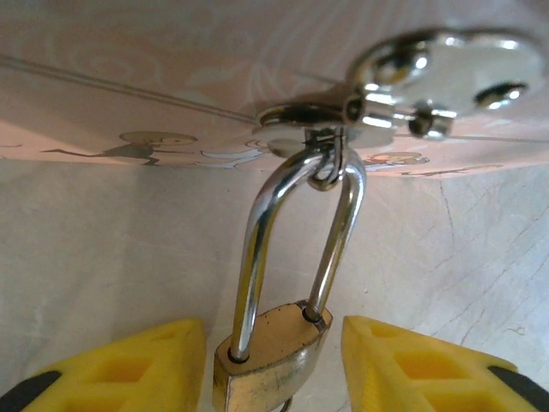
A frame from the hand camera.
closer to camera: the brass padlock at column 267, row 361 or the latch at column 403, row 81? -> The latch
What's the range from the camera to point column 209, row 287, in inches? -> 3.8 inches
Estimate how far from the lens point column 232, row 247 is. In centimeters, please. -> 10.2 centimeters
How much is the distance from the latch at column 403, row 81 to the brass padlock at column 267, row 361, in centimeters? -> 6.1 centimeters
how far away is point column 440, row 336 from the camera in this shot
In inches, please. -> 5.8 inches
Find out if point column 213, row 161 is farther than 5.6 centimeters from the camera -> Yes
